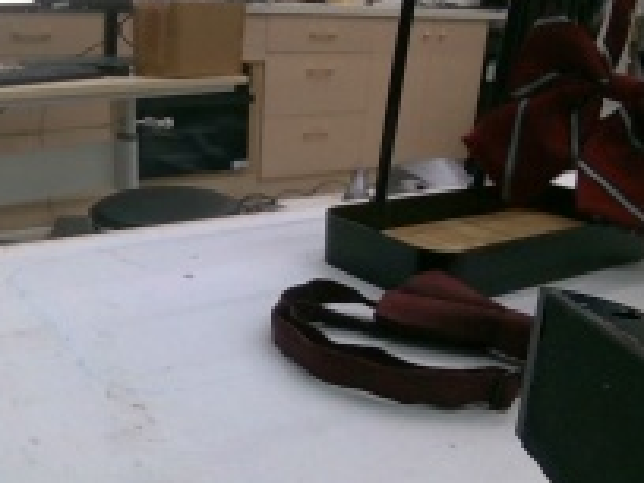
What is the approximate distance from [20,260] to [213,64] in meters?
1.385

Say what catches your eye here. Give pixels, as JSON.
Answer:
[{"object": "striped red bow tie", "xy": [610, 134]}, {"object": "black tray", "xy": [484, 235]}, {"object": "dark red bow tie", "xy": [421, 336]}]

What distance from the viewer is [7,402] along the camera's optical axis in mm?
239

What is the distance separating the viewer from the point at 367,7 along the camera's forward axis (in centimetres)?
312.0

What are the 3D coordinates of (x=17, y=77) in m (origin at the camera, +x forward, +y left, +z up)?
(1.389, 0.645, 0.353)

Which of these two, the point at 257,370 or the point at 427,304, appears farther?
the point at 427,304

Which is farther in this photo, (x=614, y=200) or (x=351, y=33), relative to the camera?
(x=351, y=33)

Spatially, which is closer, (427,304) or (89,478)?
(89,478)

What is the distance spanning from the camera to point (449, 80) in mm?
3354

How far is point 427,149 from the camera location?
11.101ft

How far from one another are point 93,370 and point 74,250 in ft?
0.523

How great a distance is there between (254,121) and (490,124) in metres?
2.567

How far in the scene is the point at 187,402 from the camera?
0.830 feet

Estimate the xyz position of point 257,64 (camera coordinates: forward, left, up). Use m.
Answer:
(2.907, 0.279, 0.733)

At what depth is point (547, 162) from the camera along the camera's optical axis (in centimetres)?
48.2

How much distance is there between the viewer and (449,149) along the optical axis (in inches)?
136.51

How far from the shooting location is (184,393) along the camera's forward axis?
0.852 ft

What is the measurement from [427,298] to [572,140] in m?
0.206
